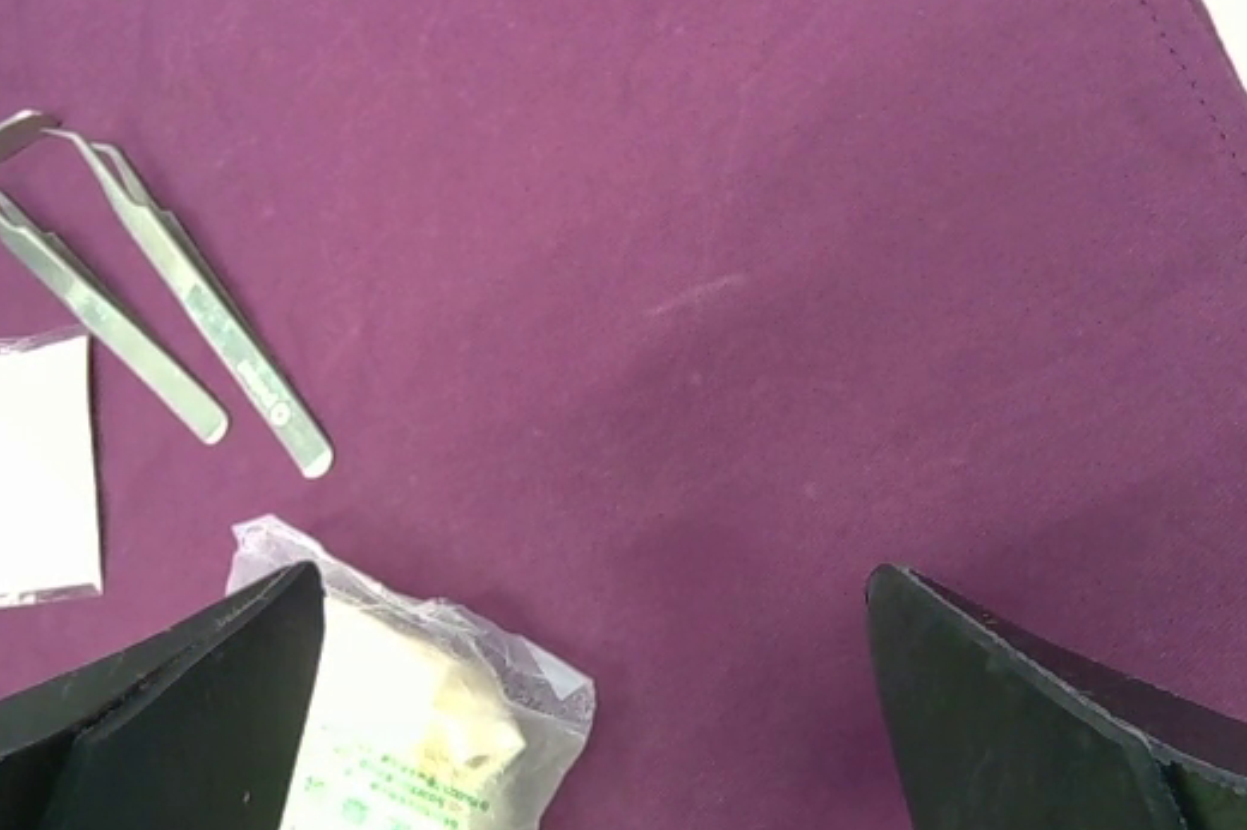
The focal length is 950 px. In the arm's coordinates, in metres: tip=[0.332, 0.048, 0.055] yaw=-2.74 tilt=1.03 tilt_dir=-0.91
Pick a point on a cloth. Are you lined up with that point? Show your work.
Cloth: pixel (713, 250)
Going straight down, the gripper lands at: (671, 585)
Error right in the image ≈ 0.009 m
Error up in the image ≈ 0.066 m
Image right, in the arm's axes = (cos(yaw), sin(yaw)) = (cos(-2.74), sin(-2.74)) = (-0.920, -0.391)
Image up, in the arm's axes = (-sin(yaw), cos(yaw)) = (0.391, -0.920)
Move = error right × image right + error up × image up = 0.009 × (-0.920, -0.391) + 0.066 × (0.391, -0.920) = (0.018, -0.064) m
Target = tip + move = (0.332, 0.048) + (0.018, -0.064) = (0.350, -0.016) m
Distance to move = √(0.018² + (-0.064)²) = 0.066 m
Lined up (within 0.02 m)? 0.066 ≥ 0.02, so no
